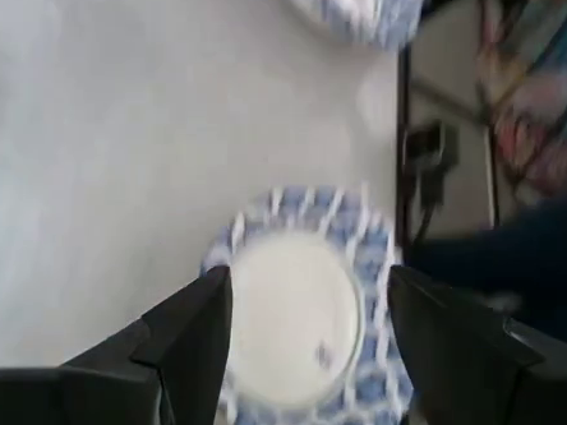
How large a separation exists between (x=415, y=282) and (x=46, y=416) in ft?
0.252

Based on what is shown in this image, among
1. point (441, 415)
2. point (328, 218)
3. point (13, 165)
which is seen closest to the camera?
point (441, 415)

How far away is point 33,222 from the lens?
0.716 feet

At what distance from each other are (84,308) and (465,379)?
0.212 metres

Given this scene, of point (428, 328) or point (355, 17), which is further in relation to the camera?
point (355, 17)

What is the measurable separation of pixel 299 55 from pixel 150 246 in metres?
0.203

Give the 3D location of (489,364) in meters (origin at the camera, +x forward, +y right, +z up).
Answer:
(0.065, 0.032, -0.024)

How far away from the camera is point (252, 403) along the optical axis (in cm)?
26.4

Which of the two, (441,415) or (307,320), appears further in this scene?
(307,320)

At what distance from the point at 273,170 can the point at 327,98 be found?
0.090 metres

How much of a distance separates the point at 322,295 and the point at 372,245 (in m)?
0.065

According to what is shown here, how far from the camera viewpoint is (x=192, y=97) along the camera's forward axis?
0.286 metres

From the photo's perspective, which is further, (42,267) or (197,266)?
(197,266)

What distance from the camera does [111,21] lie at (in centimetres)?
26.3

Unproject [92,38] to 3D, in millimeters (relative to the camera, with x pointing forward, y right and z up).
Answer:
(253, -119, 108)

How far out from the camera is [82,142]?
9.41 inches

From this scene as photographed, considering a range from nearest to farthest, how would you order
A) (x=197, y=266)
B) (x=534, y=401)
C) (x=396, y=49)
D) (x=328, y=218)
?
1. (x=534, y=401)
2. (x=197, y=266)
3. (x=328, y=218)
4. (x=396, y=49)

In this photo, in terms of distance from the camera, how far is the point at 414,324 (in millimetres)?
90

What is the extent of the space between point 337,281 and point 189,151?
0.485ft

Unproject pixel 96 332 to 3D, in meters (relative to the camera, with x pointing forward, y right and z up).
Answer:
(0.228, -0.105, -0.068)

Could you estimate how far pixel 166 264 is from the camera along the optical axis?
0.844ft

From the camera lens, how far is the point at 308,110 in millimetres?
340

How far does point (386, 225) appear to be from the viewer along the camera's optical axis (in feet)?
1.170
